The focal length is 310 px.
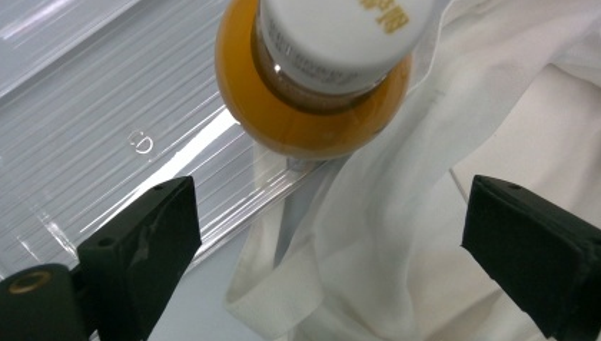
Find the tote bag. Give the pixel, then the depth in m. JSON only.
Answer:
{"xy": [384, 235], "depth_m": 0.165}

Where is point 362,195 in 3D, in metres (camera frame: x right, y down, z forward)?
(0.037, 0.015, 0.184)

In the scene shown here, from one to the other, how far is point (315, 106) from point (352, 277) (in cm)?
14.3

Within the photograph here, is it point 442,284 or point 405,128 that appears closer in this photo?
point 405,128

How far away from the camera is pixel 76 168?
0.208 m

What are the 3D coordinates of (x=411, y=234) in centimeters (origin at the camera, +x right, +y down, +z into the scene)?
(5.9, 3.4, 16.4)

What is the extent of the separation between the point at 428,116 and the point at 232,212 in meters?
0.141

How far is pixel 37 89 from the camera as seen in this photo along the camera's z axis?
20.3cm

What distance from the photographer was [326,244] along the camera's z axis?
20.7cm

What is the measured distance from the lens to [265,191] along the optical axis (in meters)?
0.219

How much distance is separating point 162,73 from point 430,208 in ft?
0.705

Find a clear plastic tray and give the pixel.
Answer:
[105,133]

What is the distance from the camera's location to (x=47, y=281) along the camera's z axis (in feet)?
0.193

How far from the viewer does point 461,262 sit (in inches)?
9.39

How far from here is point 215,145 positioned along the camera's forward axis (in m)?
0.215

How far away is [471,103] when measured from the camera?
163 mm

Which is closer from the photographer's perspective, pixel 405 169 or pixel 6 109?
pixel 405 169

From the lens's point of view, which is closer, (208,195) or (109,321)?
(109,321)

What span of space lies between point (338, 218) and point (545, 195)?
0.171 m
